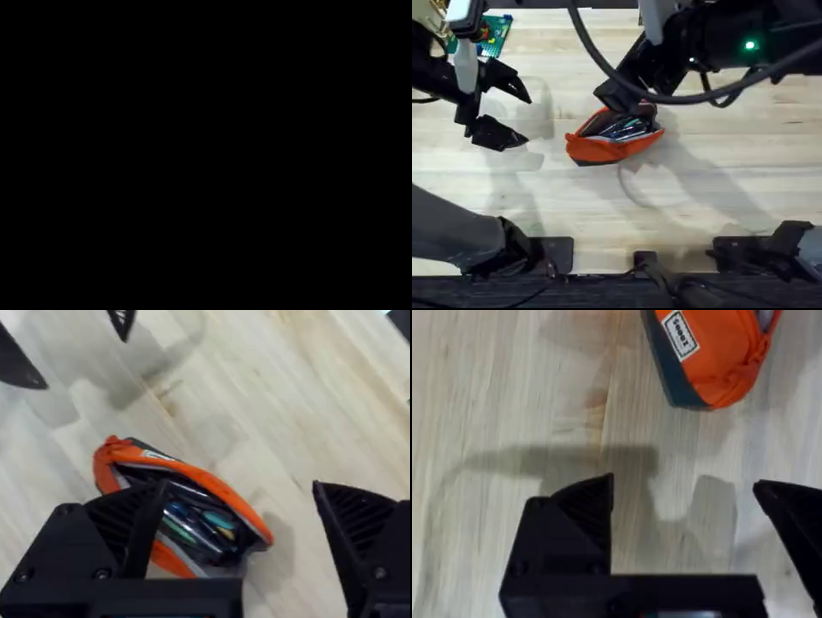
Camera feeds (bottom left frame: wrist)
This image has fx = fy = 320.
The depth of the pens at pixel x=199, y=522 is 390 millimetres.
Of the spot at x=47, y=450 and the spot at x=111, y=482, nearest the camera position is the spot at x=111, y=482.
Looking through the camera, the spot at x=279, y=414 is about 462 millimetres away.
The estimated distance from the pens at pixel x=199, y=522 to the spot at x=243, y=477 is 93 millimetres.
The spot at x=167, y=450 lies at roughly 440 millimetres from the camera.
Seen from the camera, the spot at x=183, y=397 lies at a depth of 455 millimetres.
